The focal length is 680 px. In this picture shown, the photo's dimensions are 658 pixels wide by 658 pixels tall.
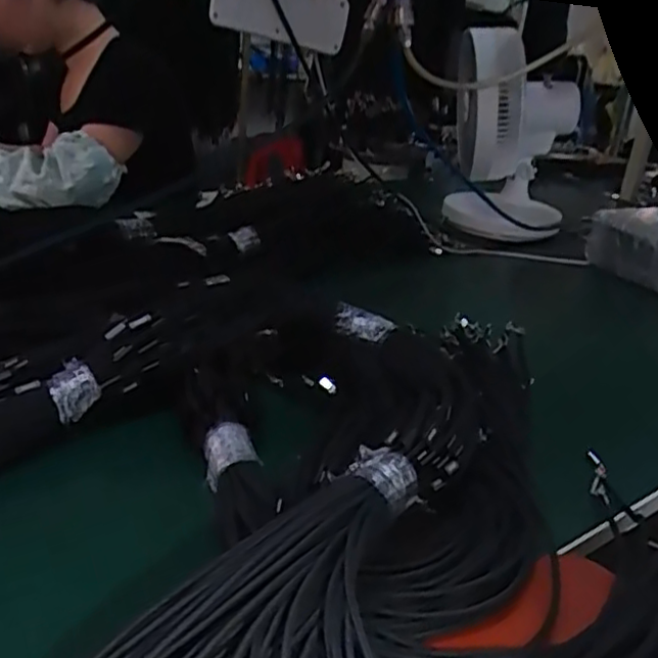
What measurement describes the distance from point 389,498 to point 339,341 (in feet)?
0.849

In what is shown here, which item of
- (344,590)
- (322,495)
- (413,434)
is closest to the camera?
(344,590)

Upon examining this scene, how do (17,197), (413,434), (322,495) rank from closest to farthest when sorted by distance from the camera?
(322,495) → (413,434) → (17,197)

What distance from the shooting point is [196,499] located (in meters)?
0.477

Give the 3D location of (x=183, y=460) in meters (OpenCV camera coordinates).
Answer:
(-0.109, 0.098, 0.507)

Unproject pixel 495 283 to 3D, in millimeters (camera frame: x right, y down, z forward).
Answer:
(262, -72, 1070)

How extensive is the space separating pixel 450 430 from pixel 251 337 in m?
0.249

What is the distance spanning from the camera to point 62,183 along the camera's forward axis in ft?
3.197

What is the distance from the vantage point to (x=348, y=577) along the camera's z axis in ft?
1.114

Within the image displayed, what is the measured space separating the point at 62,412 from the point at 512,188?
913mm

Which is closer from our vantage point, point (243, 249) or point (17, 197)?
point (243, 249)

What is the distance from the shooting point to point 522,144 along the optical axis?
110.8 centimetres

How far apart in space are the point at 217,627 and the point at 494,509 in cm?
21.0

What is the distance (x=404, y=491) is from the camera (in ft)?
1.322

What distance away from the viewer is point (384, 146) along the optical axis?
68.12 inches

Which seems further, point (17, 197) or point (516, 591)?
point (17, 197)

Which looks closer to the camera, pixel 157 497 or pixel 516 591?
pixel 516 591

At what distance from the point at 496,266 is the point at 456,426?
666mm

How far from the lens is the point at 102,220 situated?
2.433 feet

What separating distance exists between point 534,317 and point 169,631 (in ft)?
2.795

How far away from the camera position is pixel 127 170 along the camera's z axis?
1073 millimetres

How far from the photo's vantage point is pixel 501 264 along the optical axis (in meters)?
1.087

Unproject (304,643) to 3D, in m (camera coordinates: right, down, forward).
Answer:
(-0.011, 0.147, 0.317)
